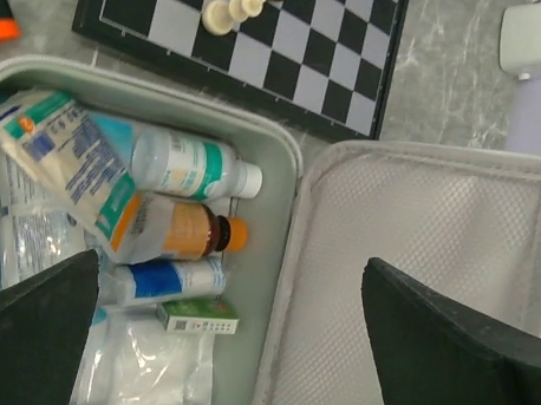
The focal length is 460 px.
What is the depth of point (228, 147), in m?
0.36
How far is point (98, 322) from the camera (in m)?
0.33
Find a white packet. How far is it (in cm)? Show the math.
Location: (51, 136)
Opposite edges: (12, 98), (133, 219)
Apparent span = √((133 − 12)² + (219 − 98)²) = 171 px
Real span ≈ 10.0 cm
Distance = focal length × real span / apparent span = 460 × 10.0 / 171 = 26.9 cm
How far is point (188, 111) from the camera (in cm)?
30.1
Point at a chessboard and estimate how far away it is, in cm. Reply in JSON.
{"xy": [308, 64], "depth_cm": 42.1}
